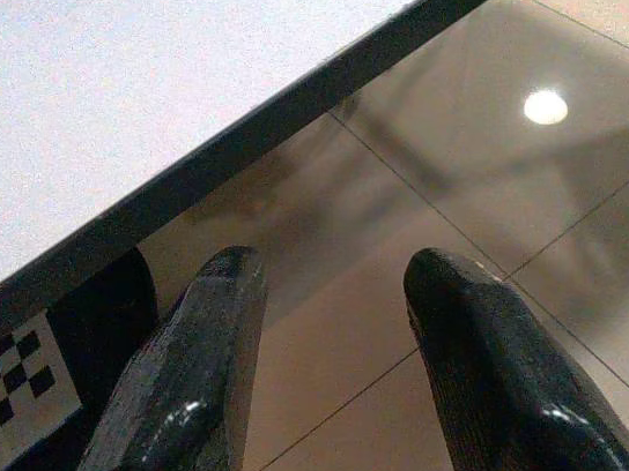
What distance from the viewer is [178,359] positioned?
2.42 inches

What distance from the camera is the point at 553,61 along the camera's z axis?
3.055 feet

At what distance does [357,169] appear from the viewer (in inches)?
36.48

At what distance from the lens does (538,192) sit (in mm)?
836

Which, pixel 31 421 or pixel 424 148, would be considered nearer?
pixel 31 421

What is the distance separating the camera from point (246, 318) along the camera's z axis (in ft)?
0.242

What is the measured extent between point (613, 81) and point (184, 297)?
104.2cm

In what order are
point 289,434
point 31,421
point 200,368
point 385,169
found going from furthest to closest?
point 385,169 → point 289,434 → point 31,421 → point 200,368

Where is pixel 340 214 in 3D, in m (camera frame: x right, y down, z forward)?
(0.048, -0.041, 0.892)

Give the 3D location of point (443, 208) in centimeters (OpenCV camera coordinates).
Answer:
(23.2, -5.0, 85.5)

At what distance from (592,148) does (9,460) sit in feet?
3.283

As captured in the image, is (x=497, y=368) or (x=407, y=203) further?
(x=407, y=203)

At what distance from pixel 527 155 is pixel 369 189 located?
294 mm

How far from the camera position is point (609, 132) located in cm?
85.3

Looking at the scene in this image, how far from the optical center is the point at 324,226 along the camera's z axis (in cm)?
89.0

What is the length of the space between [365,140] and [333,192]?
13.2 cm

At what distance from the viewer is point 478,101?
3.055 feet

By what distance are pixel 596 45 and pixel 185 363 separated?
3.623 feet

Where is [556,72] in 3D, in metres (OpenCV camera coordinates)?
(0.473, -0.320, 0.920)

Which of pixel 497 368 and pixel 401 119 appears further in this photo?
pixel 401 119

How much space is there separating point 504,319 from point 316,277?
2.577ft

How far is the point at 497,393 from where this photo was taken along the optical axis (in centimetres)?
6.2

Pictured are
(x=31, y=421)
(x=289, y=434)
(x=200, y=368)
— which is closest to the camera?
(x=200, y=368)
